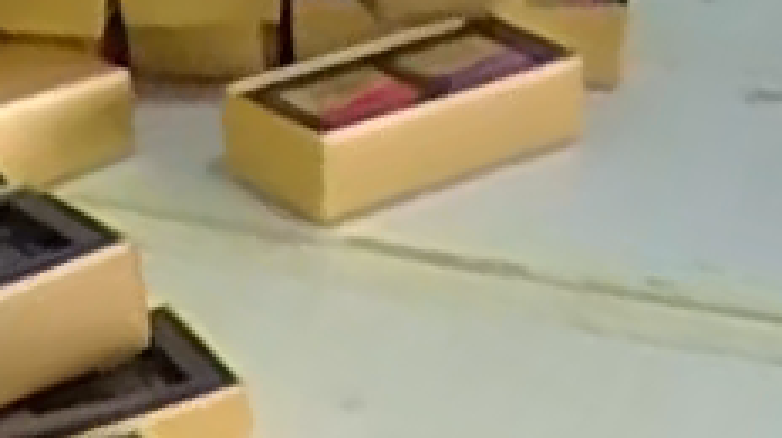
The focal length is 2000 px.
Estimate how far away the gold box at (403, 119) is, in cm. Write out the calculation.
Endpoints: (227, 170), (583, 61)
Actual size ~ 12.8 cm
Size in the image = sqrt((583 - 227)**2 + (170 - 61)**2) = 372 px
Distance from the camera = focal length * actual size / size in the image = 2000 * 12.8 / 372 = 68.8 cm
